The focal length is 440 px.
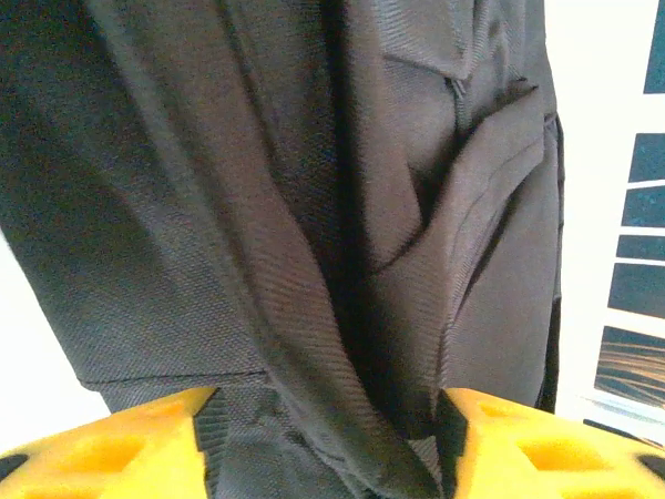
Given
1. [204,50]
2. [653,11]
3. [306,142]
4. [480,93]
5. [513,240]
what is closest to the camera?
[204,50]

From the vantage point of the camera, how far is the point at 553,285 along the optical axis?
0.284 metres

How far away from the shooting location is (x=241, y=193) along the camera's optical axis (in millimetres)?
67

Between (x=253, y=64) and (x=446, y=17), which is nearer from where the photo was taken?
(x=253, y=64)

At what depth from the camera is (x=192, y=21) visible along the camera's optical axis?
6.3cm

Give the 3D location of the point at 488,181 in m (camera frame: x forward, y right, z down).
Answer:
(0.182, 0.064, -0.028)

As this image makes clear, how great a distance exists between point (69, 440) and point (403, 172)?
7.9 centimetres

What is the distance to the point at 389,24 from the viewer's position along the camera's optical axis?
100mm

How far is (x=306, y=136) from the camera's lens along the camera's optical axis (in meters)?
0.087

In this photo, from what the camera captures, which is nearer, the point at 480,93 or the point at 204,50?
the point at 204,50

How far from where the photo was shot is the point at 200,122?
6.3 centimetres

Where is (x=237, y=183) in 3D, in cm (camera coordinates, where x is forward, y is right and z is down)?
(6.7, -1.5, -1.0)

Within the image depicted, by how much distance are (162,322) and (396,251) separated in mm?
64

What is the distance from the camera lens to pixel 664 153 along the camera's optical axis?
0.472m

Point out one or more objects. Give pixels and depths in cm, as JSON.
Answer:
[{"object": "backpack", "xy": [248, 180], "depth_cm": 6.9}]

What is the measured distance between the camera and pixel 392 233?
9.2cm

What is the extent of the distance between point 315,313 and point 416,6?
8.1 centimetres

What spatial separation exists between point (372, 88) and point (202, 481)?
8.1cm
